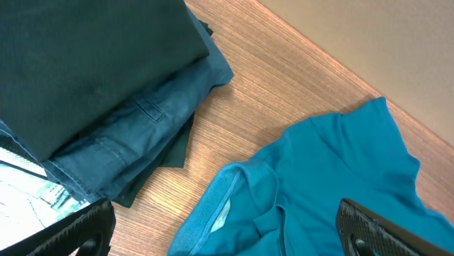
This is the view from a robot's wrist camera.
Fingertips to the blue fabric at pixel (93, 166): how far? approx. 0.155m
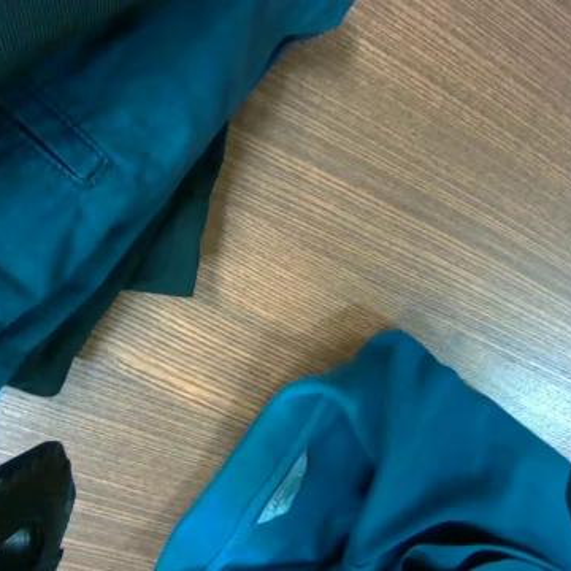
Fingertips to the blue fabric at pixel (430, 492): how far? approx. 0.184m
